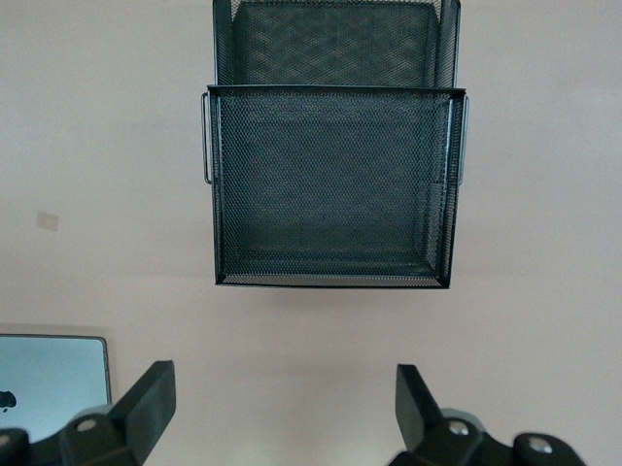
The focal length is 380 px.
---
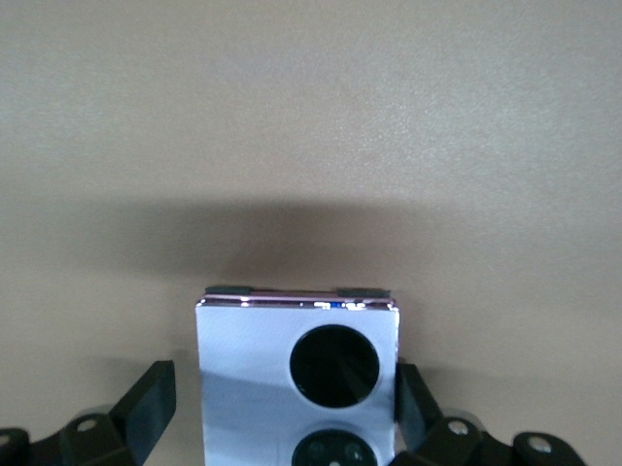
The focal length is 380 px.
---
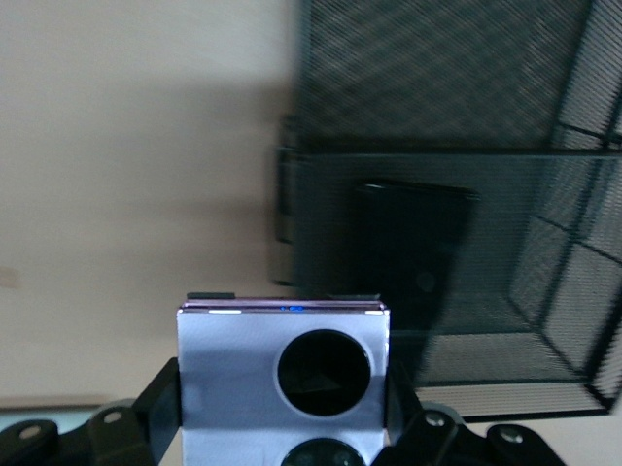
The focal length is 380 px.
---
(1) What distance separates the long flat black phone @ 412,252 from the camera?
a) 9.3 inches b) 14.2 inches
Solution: a
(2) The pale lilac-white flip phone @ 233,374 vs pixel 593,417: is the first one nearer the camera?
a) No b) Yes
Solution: b
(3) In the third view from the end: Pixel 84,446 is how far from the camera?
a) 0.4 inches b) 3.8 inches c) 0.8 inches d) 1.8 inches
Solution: b
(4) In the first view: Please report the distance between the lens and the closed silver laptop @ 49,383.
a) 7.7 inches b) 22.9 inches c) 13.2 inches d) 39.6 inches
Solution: b
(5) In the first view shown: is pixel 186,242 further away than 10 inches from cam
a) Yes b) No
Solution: a
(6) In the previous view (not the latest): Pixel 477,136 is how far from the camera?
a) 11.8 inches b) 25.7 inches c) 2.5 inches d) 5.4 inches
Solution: d
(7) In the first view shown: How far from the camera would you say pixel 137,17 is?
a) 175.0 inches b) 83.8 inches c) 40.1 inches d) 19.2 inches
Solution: d
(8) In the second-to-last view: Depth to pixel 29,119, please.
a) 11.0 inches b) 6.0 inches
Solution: b
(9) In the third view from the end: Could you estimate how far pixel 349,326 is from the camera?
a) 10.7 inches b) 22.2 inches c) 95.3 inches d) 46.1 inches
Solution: b
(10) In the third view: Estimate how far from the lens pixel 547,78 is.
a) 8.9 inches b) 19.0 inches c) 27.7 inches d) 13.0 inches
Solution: d
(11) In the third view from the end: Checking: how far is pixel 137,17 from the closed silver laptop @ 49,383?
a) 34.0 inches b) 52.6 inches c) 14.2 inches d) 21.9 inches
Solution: d
